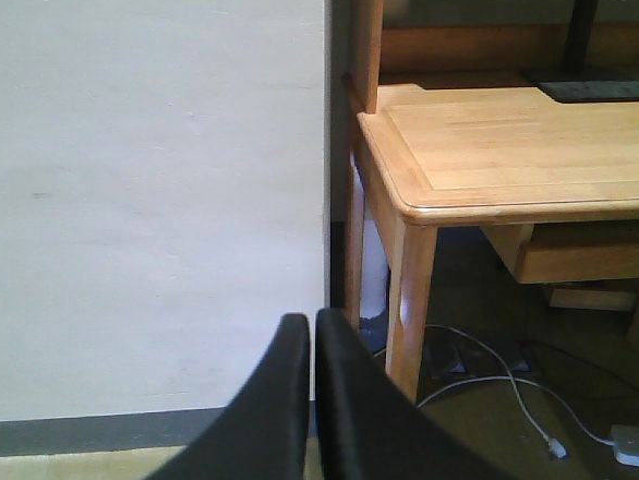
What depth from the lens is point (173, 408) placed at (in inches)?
44.41

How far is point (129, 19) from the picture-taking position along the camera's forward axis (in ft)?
2.329

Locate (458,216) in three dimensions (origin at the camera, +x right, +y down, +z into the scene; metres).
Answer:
(0.148, -0.025, 0.575)

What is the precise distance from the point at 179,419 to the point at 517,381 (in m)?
0.804

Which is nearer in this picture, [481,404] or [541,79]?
[541,79]

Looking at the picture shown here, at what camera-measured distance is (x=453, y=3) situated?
0.994 metres

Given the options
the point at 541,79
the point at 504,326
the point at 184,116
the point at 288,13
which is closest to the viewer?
the point at 288,13

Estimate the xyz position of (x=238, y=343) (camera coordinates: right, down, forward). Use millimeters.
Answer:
(-155, 198, 1045)

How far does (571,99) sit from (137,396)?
3.160ft

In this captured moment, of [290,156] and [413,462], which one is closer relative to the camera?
[413,462]

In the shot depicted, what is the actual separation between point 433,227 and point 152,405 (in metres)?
0.783

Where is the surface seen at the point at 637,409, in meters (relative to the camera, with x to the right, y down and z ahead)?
(0.734, 0.391, 1.288)

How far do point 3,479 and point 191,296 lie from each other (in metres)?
0.580

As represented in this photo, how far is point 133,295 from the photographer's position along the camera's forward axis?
0.960m

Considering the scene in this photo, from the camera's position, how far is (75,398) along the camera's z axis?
1.087 m

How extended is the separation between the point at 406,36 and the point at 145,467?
3.279 ft

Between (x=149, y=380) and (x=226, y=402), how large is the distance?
0.532 ft

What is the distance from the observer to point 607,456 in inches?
46.75

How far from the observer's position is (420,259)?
2.067 ft

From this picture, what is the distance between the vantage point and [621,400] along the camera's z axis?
1.309 meters

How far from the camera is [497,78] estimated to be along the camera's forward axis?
3.174 feet

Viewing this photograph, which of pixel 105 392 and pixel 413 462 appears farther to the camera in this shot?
pixel 105 392

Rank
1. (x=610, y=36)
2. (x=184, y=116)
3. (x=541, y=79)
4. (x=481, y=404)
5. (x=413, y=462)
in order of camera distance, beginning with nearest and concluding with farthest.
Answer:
(x=413, y=462)
(x=184, y=116)
(x=541, y=79)
(x=610, y=36)
(x=481, y=404)
